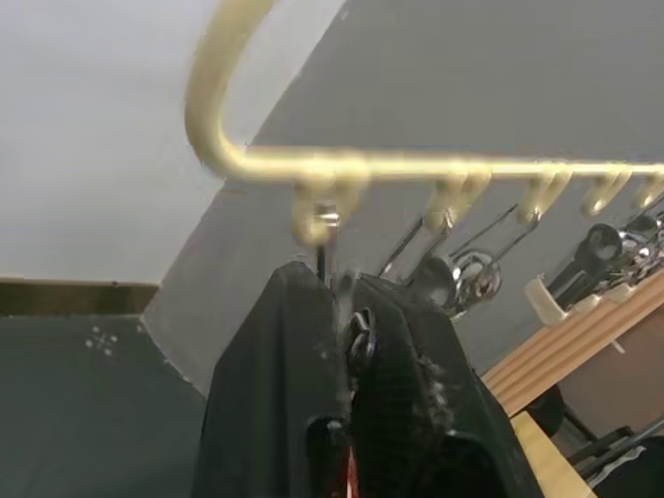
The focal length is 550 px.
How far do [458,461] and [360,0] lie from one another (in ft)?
2.873

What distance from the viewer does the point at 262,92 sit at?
91.0 cm

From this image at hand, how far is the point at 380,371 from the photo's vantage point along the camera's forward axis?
0.257ft

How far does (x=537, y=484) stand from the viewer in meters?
0.066

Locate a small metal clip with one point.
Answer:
(321, 265)

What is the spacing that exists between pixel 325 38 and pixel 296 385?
2.925 feet

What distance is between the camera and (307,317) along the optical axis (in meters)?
0.075

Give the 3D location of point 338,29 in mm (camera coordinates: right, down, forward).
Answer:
(9, -342, 871)

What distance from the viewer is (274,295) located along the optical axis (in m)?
0.080

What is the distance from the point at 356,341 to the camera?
85 mm

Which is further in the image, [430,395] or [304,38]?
[304,38]

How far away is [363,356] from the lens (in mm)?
83

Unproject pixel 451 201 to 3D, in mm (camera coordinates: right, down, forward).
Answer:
(27, -11, 128)

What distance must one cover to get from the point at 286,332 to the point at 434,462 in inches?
0.93

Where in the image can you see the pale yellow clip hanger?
[208, 78]

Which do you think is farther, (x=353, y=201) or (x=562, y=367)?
(x=562, y=367)

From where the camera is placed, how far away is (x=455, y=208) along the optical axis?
13.0cm
